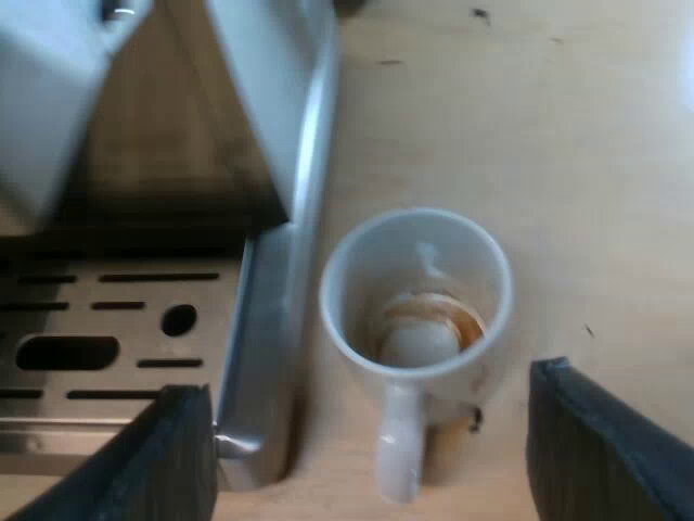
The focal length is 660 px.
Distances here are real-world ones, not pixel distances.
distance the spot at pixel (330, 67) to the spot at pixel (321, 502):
26.5 centimetres
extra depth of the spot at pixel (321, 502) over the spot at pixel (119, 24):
16.0 centimetres
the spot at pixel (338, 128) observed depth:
45.2 centimetres
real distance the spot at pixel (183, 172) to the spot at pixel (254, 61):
6.5 centimetres
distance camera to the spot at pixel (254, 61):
29.5 centimetres
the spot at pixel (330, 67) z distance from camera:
42.9 centimetres
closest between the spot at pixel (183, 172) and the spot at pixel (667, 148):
the spot at pixel (183, 172)
